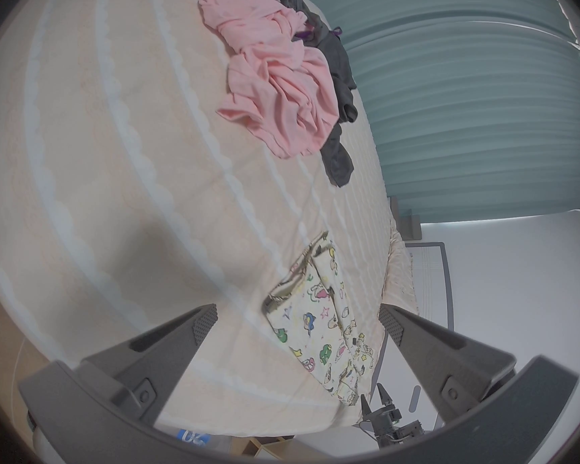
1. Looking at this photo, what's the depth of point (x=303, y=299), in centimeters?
26.4
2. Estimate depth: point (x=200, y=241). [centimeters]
15.6
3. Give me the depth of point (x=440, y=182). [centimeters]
120.7
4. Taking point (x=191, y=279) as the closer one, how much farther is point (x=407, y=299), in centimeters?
75.9
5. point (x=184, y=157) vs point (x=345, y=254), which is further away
point (x=345, y=254)
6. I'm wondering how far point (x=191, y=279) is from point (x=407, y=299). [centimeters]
117.4
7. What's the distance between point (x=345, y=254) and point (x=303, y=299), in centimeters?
21.4
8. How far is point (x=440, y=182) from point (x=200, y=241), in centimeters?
182.7
